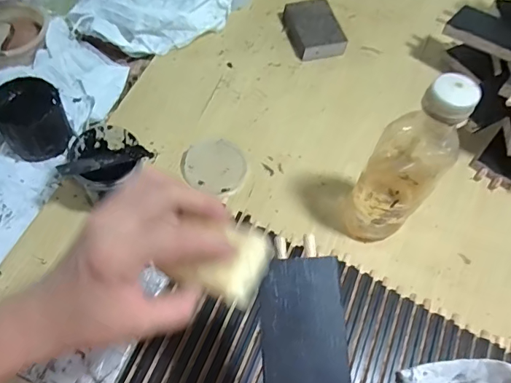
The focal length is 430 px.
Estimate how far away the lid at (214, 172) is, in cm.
56.6
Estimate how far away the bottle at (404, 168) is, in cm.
44.5
